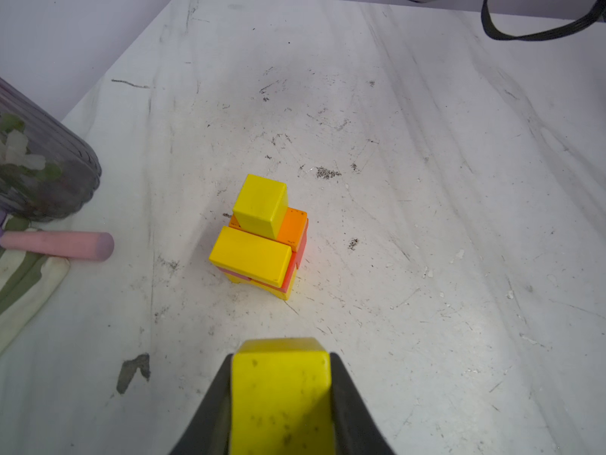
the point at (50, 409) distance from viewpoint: 19.6 cm
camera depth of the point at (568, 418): 19.9 cm
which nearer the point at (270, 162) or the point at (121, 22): the point at (270, 162)
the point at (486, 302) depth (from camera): 23.3 cm
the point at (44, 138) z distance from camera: 22.5 cm
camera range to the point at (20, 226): 24.8 cm
